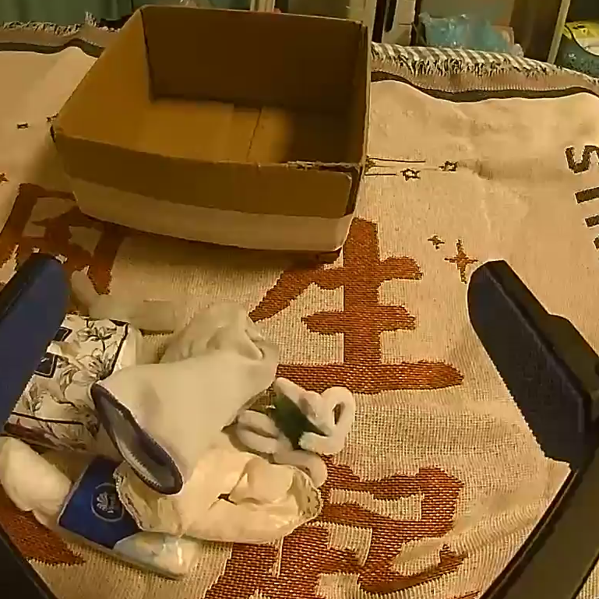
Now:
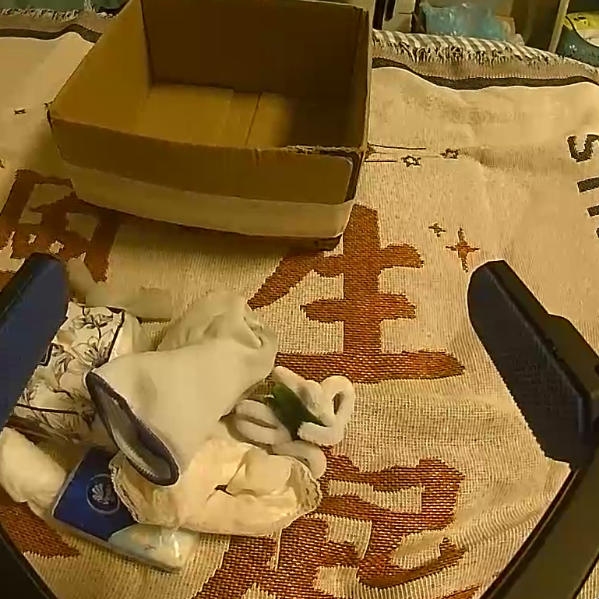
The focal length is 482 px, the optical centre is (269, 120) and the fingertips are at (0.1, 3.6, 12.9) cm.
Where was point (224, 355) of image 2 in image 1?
[227, 366]
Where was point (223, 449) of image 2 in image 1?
[226, 459]
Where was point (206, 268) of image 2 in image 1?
[208, 281]
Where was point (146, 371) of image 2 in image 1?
[150, 383]
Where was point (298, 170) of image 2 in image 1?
[299, 184]
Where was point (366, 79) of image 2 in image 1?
[365, 93]
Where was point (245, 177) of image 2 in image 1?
[246, 191]
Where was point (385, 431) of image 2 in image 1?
[385, 440]
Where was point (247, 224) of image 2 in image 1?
[248, 238]
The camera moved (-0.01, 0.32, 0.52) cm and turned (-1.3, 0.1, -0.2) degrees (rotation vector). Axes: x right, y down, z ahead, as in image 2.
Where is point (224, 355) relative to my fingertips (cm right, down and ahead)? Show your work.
Same point in image 1: (227, 366)
Lens distortion: too large to triangulate
Depth by eye ≈ 21.7 cm
Right of the camera ≈ -2.2 cm
Down from the camera ≈ 11.6 cm
From the fingertips = (right, down, depth) - fingertips = (-2.2, 11.6, 21.7) - (0.1, 3.6, 12.9) = (-2.3, 8.0, 8.8) cm
Is that point where the fingertips would close? no
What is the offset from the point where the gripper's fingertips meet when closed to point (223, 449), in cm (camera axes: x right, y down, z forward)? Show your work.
Same point in image 1: (226, 459)
Lens distortion: too large to triangulate
Depth by eye ≈ 20.4 cm
Right of the camera ≈ -2.3 cm
Down from the camera ≈ 16.9 cm
From the fingertips = (right, down, depth) - fingertips = (-2.3, 16.9, 20.4) - (0.1, 3.6, 12.9) = (-2.4, 13.3, 7.5) cm
Is that point where the fingertips would close? no
